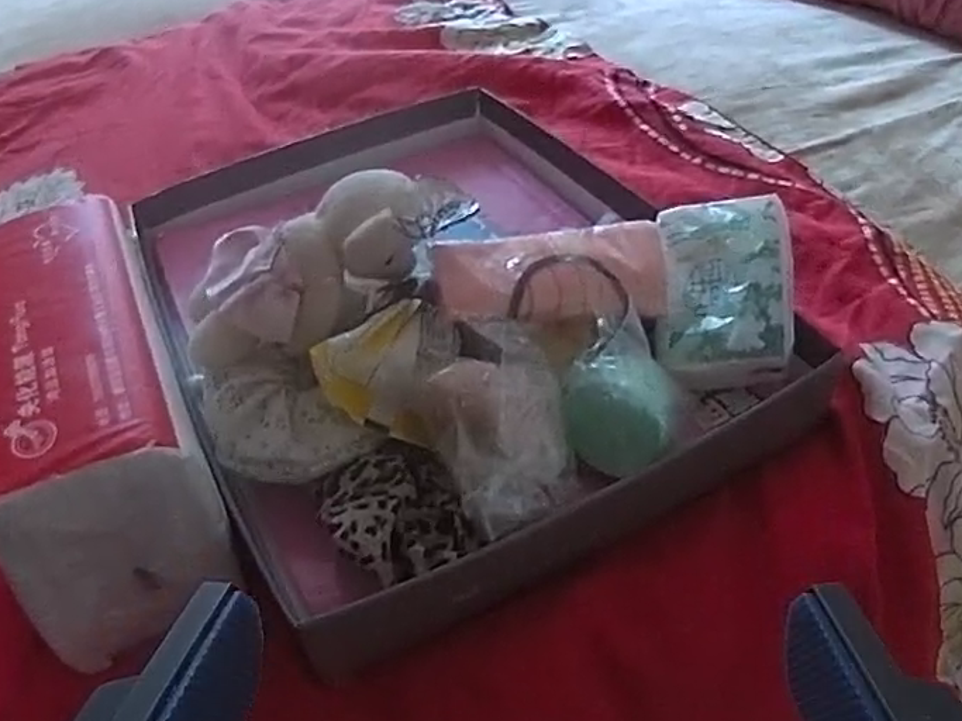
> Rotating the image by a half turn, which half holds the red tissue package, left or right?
right
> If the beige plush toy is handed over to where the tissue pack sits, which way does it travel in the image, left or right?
right
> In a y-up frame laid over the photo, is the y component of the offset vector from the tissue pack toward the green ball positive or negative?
negative
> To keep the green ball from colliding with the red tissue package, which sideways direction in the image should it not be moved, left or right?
left
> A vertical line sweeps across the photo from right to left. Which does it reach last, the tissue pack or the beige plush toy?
the beige plush toy
